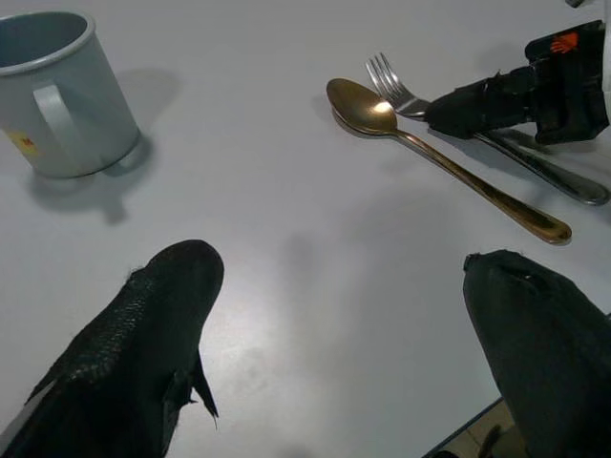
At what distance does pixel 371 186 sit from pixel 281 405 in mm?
150

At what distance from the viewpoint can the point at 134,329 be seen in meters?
0.064

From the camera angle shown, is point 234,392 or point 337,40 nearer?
point 234,392

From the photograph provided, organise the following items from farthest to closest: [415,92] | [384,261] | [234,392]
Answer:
[415,92], [384,261], [234,392]

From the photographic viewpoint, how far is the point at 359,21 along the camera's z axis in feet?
1.324

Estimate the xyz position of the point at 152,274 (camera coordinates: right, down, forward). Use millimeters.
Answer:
(-31, 9, 78)

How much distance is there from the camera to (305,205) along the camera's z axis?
25.8 centimetres

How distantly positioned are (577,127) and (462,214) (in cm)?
8.5

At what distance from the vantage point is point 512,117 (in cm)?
26.3

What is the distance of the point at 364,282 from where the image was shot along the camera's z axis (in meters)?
0.223

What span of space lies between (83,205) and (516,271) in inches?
10.51

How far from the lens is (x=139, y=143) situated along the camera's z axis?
0.983ft

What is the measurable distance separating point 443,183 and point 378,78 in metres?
0.130

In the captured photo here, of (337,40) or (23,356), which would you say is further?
(337,40)

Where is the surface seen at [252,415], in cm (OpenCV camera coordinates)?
(-2.7, 8.6, 18.3)

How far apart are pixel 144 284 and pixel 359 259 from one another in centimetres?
17.0

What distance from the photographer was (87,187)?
0.889 ft

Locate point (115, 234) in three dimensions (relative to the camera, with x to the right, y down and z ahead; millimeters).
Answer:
(-123, 2, 248)

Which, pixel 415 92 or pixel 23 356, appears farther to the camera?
pixel 415 92

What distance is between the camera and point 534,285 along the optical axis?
0.246 ft

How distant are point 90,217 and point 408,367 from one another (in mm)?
217

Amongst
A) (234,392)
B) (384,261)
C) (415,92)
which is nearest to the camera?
(234,392)

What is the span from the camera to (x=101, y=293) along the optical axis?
8.77 inches
